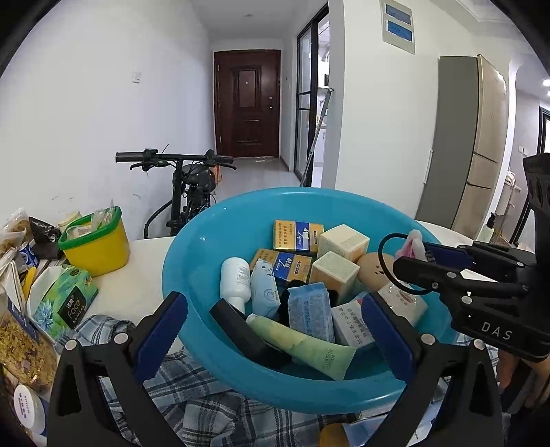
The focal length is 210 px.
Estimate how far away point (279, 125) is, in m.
3.620
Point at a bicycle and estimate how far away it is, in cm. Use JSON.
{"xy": [193, 185], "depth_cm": 117.1}
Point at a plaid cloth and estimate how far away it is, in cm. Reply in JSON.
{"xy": [193, 405], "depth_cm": 13.3}
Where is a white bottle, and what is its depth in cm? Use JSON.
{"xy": [234, 279], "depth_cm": 25.5}
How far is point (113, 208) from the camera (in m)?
0.313
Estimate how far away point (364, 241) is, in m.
0.296
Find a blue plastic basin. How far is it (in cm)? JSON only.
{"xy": [193, 248], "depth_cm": 23.3}
